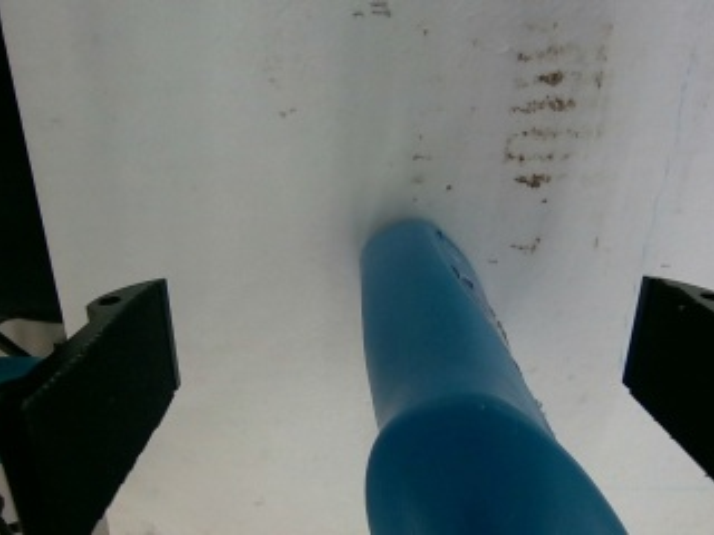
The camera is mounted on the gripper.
Prompt: Quick check: how far is the spot at (172, 473) from the blue bottle @ (456, 368) in millimetres? Digits only.
Response: 243

Prompt: Quick check: how far is the spot at (7, 43) from the spot at (420, 308) in millimetres? Digits only.
Response: 212

Prompt: Quick check: how far is the spot at (670, 440) from the spot at (324, 63) in millimetres? Digits only.
Response: 288

Prompt: Quick check: how far is the spot at (541, 339) from the spot at (271, 275) in millimetres? Digits only.
Response: 148

